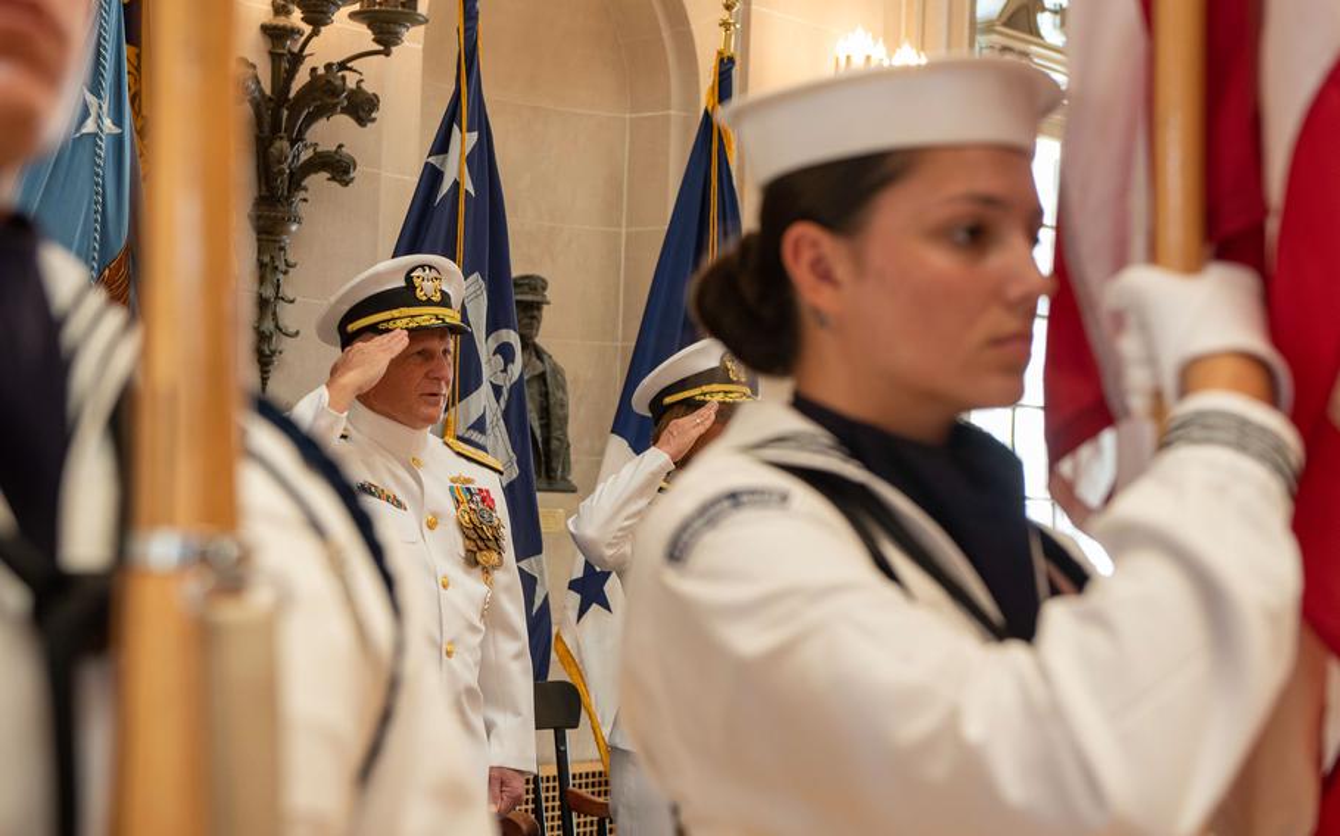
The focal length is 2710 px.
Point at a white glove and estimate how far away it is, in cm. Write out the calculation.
Position in the image: (1189, 327)
Edge pixels: (1118, 326), (1268, 328)
Size in pixels = √((1268 − 1118)² + (328 − 326)²) = 150 px
Real size ≈ 12.2 cm
Depth = focal length × real size ÷ size in pixels = 2710 × 12.2 ÷ 150 = 220.4 cm
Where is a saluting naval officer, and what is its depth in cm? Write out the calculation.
Position in the image: (433, 498)
Edge pixels: (367, 273), (517, 802)
Size in pixels = √((517 − 367)² + (802 − 273)²) = 550 px
Real size ≈ 82.2 cm
Depth = focal length × real size ÷ size in pixels = 2710 × 82.2 ÷ 550 = 405.0 cm
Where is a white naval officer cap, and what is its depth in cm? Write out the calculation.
Position in the image: (893, 114)
Edge pixels: (731, 128), (1060, 93)
Size in pixels = √((1060 − 731)² + (128 − 93)²) = 331 px
Real size ≈ 28.0 cm
Depth = focal length × real size ÷ size in pixels = 2710 × 28.0 ÷ 331 = 229.2 cm
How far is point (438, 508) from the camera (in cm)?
401.8
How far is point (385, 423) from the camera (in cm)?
400.2
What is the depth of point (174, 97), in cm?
191.8
